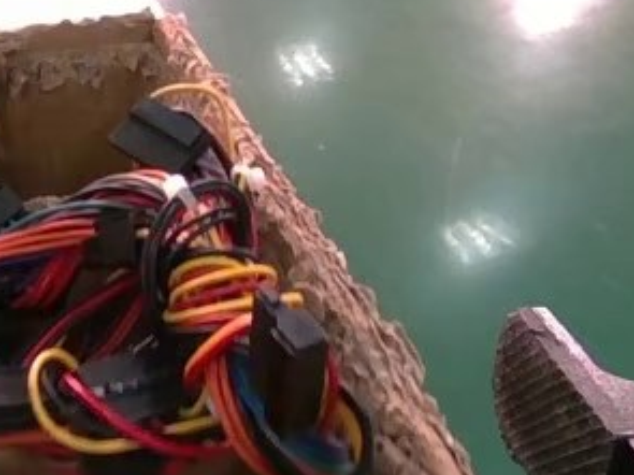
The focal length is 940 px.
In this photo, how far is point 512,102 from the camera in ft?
7.072

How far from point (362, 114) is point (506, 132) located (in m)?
0.295

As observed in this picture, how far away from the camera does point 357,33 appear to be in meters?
2.316

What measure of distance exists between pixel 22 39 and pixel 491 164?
1694mm

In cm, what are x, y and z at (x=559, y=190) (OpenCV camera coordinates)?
(45.3, -8.8, 193.5)

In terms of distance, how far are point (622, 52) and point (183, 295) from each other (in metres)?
2.341

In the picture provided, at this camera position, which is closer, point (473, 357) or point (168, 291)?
point (168, 291)

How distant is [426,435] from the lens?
212mm

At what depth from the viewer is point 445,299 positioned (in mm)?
1640

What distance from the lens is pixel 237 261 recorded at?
216 millimetres

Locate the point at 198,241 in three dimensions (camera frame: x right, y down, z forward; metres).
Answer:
(-0.028, 0.001, 0.216)

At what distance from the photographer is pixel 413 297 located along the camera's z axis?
5.361ft

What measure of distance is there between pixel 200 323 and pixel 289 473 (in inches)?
1.46

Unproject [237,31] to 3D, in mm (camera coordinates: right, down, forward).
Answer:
(-197, -491, 2272)

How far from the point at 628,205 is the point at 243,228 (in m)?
1.792

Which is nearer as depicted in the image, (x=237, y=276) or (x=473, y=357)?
(x=237, y=276)

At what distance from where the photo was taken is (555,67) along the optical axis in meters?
2.295

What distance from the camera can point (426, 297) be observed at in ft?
5.377

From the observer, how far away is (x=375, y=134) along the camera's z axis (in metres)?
1.997

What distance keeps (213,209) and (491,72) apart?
2.088m
